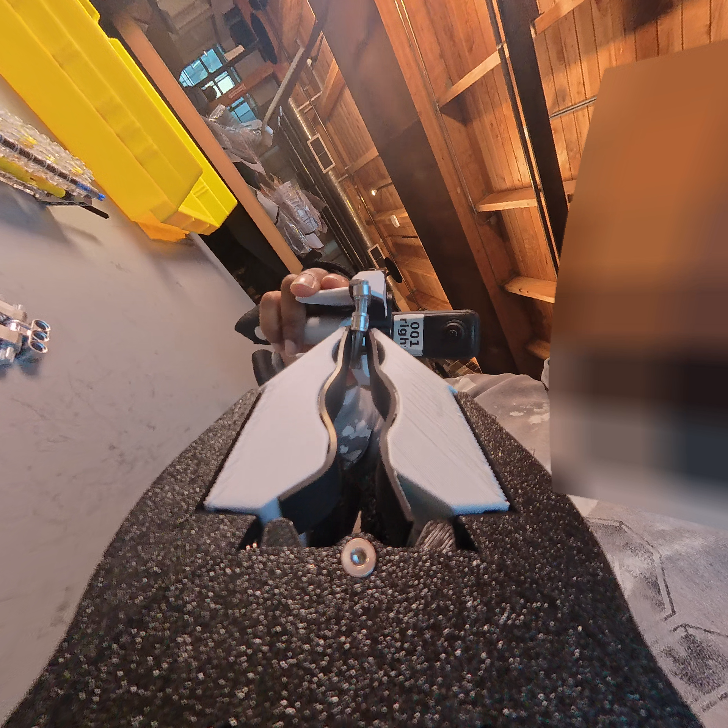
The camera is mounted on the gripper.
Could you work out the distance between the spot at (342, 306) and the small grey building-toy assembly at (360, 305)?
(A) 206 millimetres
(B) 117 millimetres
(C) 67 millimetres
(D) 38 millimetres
(B)

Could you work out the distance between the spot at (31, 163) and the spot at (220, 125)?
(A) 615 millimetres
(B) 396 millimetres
(A)

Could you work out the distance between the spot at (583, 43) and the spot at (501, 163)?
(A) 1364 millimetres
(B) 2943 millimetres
(A)

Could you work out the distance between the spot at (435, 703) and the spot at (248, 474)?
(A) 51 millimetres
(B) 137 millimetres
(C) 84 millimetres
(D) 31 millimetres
(A)

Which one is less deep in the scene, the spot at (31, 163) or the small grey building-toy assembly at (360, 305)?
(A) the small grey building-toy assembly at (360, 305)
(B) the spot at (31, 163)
(A)

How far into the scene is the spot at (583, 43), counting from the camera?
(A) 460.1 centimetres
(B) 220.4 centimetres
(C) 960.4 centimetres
(B)

